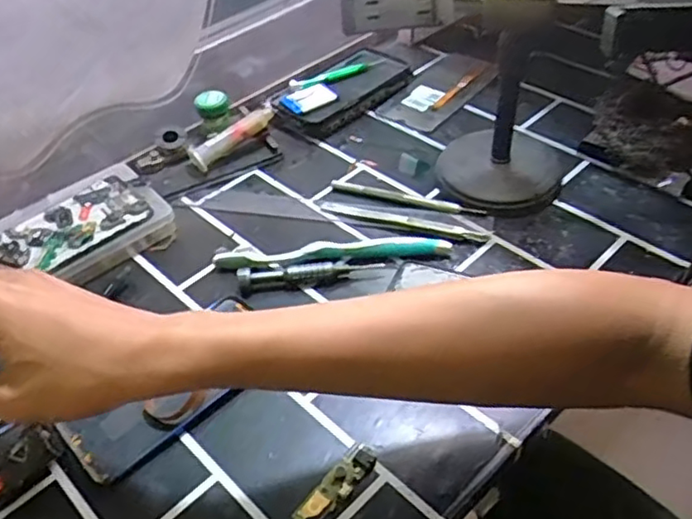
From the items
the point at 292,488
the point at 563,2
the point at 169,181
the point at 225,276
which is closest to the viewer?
the point at 292,488

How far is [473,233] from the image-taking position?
0.53 meters

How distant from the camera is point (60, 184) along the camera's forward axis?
58.4 cm

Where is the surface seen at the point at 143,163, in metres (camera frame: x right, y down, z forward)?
(-0.188, -0.089, 0.605)

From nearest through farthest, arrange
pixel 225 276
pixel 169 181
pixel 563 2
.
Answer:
pixel 563 2 < pixel 225 276 < pixel 169 181

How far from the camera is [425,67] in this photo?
0.72 meters

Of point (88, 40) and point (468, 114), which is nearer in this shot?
point (88, 40)

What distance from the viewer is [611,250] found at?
0.51 m

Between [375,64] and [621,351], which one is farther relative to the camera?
[375,64]

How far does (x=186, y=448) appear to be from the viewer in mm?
410

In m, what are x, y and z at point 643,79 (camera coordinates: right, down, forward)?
(0.275, -0.167, 0.606)

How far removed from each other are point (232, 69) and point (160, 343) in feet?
1.56

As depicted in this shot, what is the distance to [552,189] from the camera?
553mm

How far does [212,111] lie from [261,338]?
374 millimetres

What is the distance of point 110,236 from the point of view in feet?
1.72

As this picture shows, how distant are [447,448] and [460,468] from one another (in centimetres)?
1.6

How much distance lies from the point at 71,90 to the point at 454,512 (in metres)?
0.45

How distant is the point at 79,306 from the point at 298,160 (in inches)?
13.18

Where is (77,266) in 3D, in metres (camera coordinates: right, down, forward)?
(-0.213, 0.005, 0.515)

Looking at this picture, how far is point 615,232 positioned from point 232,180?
33.4cm

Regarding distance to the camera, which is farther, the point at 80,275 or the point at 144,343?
the point at 80,275

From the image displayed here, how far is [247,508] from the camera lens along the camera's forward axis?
15.02 inches

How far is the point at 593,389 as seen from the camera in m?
0.33
